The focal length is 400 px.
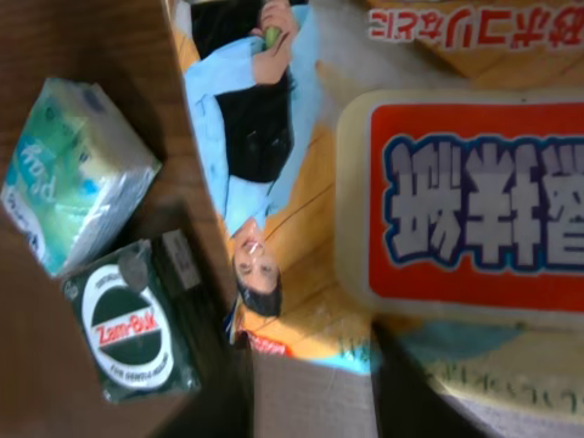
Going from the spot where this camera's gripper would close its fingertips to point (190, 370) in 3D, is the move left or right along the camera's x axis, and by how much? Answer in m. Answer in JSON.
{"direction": "left", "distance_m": 0.041}

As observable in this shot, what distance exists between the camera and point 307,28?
0.289 feet

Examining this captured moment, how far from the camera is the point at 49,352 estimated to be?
246 millimetres

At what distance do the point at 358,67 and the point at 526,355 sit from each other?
69 mm

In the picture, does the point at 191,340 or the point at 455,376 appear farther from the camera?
the point at 191,340

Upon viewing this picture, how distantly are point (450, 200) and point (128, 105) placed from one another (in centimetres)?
14.8

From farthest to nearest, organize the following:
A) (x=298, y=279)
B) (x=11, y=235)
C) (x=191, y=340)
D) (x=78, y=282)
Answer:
(x=11, y=235) → (x=78, y=282) → (x=191, y=340) → (x=298, y=279)

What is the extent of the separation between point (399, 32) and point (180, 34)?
5.7 centimetres

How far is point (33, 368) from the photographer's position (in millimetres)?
259

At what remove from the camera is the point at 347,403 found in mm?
153

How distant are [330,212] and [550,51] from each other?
0.055 metres

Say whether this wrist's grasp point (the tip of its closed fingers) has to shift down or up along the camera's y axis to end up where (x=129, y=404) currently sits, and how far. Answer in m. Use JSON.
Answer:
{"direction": "down", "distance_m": 0.068}

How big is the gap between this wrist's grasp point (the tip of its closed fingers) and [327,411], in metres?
0.077

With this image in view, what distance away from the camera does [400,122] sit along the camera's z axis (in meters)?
0.086

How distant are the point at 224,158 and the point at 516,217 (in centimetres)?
6.8

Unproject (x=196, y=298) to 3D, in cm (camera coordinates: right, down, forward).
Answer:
(-3.9, 3.3, 16.5)

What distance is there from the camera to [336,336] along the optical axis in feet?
0.318

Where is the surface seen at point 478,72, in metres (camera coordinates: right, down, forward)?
(0.039, -0.031, 0.081)

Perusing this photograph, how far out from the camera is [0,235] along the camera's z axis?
0.246 m

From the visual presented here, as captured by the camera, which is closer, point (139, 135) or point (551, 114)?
point (551, 114)

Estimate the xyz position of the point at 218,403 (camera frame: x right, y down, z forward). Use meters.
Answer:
(-0.012, 0.029, 0.063)

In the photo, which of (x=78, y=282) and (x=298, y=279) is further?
(x=78, y=282)

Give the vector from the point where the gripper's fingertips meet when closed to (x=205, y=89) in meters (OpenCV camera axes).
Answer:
(-0.024, -0.067, 0.006)

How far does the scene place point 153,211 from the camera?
180 mm

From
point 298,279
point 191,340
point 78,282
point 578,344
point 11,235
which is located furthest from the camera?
point 11,235

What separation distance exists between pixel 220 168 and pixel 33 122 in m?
0.109

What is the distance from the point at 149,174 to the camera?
0.164 meters
